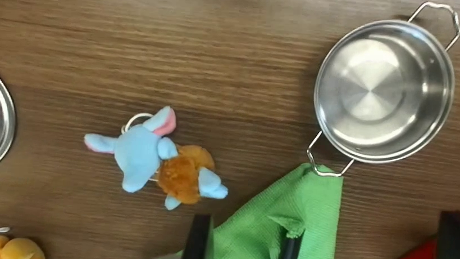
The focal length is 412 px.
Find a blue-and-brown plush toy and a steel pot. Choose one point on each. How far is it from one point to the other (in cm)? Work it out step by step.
Blue-and-brown plush toy: pixel (140, 153), depth ~ 29.8 cm
Steel pot: pixel (375, 93), depth ~ 32.0 cm
Offset across the image ~ 18.3 cm
Depth offset = 32.0 - 29.8 = 2.2 cm
Straight-line distance = sqrt(offset across the image**2 + depth offset**2) = sqrt(18.3**2 + 2.2**2) = 18.4 cm
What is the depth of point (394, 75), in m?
0.316
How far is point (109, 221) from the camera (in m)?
0.345
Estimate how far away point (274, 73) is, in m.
0.316
